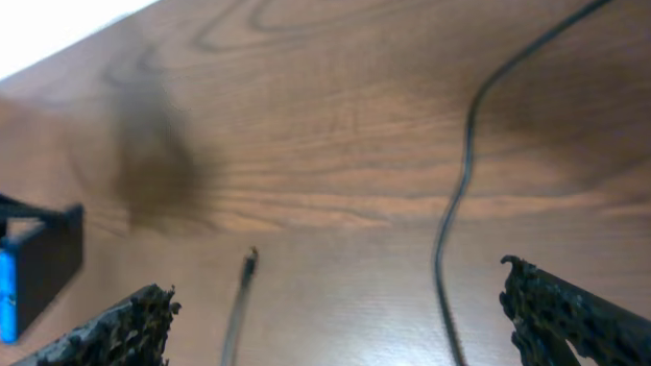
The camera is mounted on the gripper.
What is the depth value of point (64, 66) (centimetres)?
approximately 59.3 cm
Find which of point (592, 172) and point (317, 23) lies farther from the camera.
point (317, 23)
Camera-to-point (305, 345) range (centimetres)?
approximately 29.7 cm
Say which is nearer to the lens: point (597, 90) or point (160, 137).
point (597, 90)
What distance is point (554, 173) from the camera at (centimetres)?
approximately 23.6 cm
